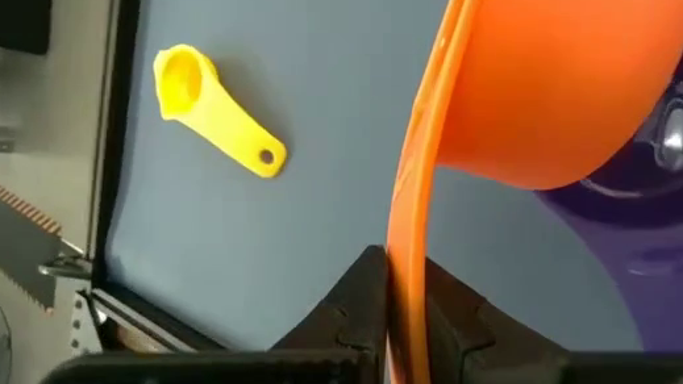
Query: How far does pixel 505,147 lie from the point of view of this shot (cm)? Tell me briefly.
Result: Pixel 505,147 has a depth from the camera of 11.3 centimeters.
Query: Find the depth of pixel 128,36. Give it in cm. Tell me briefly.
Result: The z-distance from the camera to pixel 128,36 is 38.4 centimeters.
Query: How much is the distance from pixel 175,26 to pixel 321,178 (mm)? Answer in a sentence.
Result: Measured in 3D, the distance from pixel 175,26 to pixel 321,178 is 192 millimeters.
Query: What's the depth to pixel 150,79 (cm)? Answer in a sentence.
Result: From where the picture was taken, pixel 150,79 is about 37.4 centimeters away.
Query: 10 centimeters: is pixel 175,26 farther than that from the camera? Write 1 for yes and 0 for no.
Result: 1
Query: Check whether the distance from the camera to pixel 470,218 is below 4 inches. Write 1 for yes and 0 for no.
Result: 0
